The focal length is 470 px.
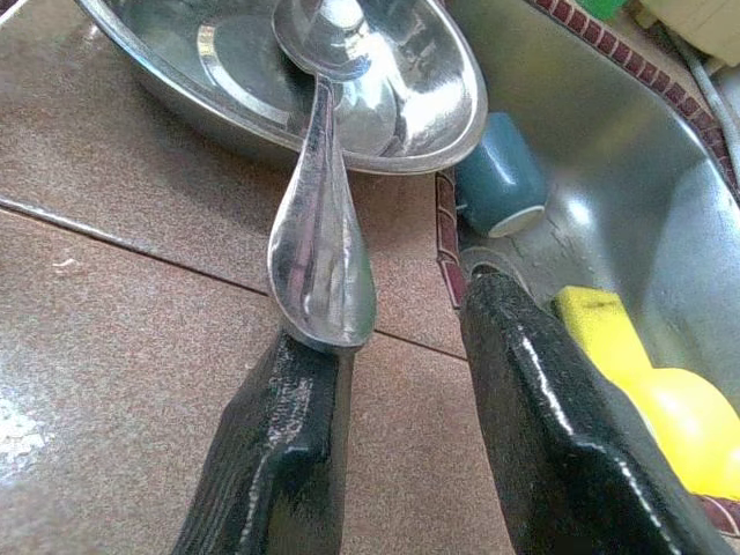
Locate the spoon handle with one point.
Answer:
(320, 272)

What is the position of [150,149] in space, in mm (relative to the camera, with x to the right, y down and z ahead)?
(-60, -34, 127)

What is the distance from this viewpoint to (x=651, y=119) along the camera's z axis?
1.455 ft

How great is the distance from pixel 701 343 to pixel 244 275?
0.387 meters

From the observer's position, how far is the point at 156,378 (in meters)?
0.101

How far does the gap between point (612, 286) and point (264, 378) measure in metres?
0.457

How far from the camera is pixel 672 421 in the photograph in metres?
0.293

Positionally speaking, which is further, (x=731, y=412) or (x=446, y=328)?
(x=731, y=412)

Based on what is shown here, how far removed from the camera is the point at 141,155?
0.125m

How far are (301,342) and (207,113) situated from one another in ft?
0.210

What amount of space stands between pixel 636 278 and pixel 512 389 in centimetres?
43.3

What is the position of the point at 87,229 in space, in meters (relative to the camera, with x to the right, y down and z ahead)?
(-0.066, -0.010, 0.108)

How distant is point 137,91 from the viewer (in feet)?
0.437

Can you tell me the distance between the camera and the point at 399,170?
0.132 m

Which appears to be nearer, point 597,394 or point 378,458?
point 597,394

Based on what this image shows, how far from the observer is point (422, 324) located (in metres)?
0.146

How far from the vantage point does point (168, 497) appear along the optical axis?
0.301 ft

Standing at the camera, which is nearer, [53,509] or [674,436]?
[53,509]
